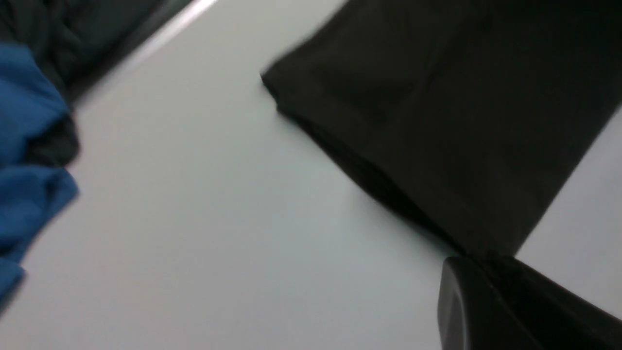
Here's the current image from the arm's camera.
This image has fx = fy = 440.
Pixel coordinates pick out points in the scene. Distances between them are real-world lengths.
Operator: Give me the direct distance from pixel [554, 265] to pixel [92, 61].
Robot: 422 millimetres
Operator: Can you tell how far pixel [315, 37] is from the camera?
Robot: 389 millimetres
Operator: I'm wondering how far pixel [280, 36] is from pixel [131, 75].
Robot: 144 millimetres
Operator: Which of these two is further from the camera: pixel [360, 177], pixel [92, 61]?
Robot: pixel [92, 61]
